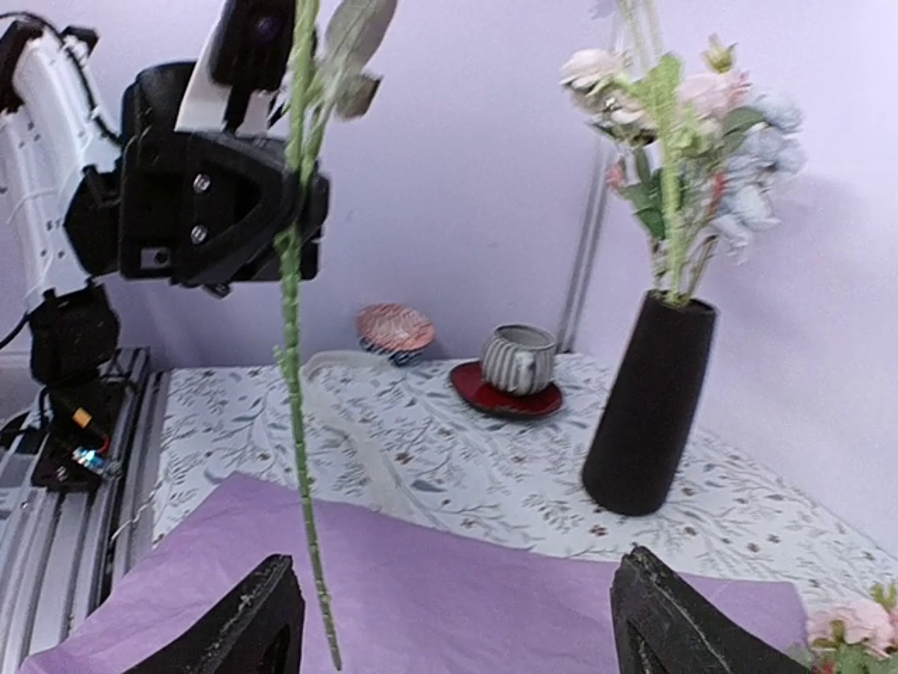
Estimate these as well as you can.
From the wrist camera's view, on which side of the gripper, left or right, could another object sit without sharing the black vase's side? left
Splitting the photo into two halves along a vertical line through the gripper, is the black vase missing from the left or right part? left
